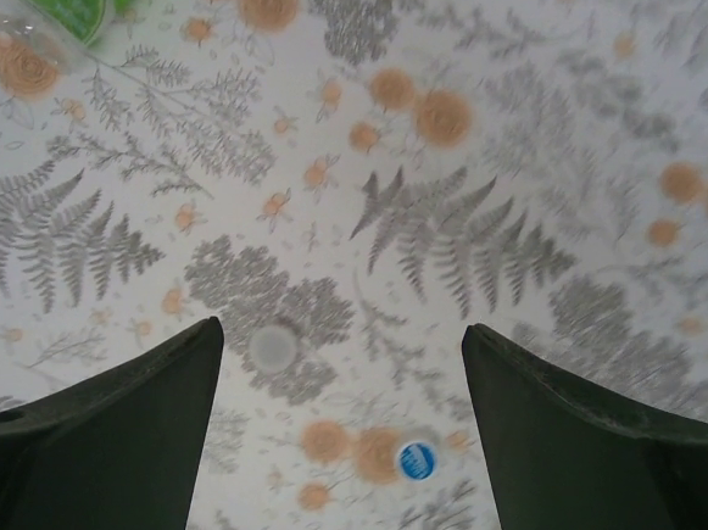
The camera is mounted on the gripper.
Question: From the viewpoint of the camera, is the bottle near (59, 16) to the right or left of the white cap near (273, 347)?
Answer: left

Question: To be placed on the bottle, does the white cap near (273, 347) have to go down or up in the frame?
Answer: up

Question: Would the fingertips move past the bottle with the gripper advancing 9.6 cm?
Answer: no

Question: Is a 4.4 cm forward movement of the gripper going to undershoot the white cap near (273, 347) with the fingertips?
Answer: yes

